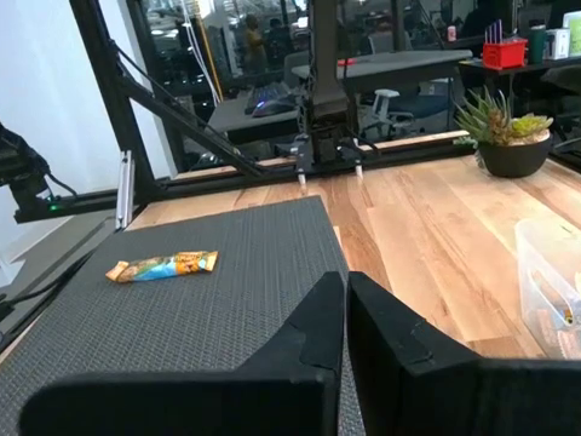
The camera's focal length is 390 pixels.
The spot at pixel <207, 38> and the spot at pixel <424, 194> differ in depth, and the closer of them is the spot at pixel <424, 194>.
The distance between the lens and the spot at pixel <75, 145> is 11.3 ft.
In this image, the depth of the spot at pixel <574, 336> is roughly 0.9 ft.
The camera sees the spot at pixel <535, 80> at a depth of 9.3 ft.
